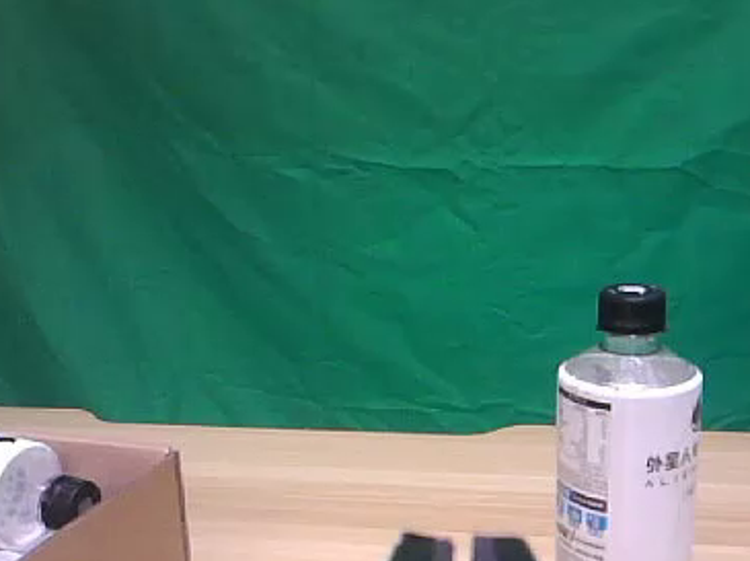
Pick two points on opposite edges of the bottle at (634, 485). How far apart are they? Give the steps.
Physical size: about 6.3 cm
Edges: (554, 484), (694, 486)
Size in the image = sqrt((694 - 554)^2 + (486 - 484)^2) = 140 px
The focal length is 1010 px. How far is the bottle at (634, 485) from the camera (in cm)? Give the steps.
Depth = focal length * physical size / size in the image = 1010 * 6.3 / 140 = 45.5 cm
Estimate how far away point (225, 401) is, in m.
1.177
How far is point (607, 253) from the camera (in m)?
1.052
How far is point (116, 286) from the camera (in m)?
1.140
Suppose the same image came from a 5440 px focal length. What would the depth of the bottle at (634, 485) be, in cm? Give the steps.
Depth = focal length * physical size / size in the image = 5440 * 6.3 / 140 = 244.8 cm
